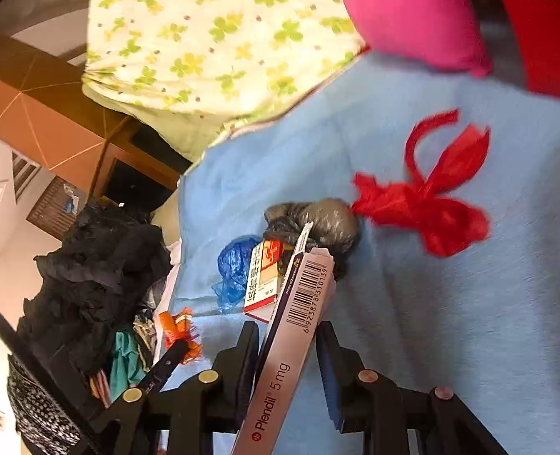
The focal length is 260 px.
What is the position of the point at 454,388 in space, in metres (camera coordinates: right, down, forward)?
(0.111, 0.097, 0.110)

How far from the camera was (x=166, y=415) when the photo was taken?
0.190 feet

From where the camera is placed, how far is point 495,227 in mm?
141

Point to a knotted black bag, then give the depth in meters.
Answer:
[322,221], 0.215 meters

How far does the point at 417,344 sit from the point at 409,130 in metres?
0.231

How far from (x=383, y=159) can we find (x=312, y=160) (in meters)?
0.137

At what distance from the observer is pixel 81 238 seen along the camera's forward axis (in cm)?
80.6

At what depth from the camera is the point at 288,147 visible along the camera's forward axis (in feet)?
1.586

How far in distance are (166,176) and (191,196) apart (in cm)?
38.6

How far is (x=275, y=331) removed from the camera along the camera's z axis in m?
0.103

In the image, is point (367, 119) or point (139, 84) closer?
point (367, 119)

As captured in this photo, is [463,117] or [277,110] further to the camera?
[277,110]

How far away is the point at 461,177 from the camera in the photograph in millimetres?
178

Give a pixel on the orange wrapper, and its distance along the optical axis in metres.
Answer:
(178,329), 0.263 metres

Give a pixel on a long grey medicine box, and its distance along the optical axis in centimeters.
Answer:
(289,354), 9.6 centimeters

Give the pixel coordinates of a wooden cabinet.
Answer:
(51,125)

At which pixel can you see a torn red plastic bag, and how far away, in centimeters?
(430, 208), 16.1 centimeters

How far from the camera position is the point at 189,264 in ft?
1.907

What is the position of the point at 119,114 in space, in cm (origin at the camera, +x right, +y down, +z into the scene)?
(-71.1, -53.2, 90.5)

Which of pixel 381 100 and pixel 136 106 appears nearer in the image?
pixel 381 100

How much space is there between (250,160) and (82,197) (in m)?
4.315

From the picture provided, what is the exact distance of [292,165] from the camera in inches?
16.84
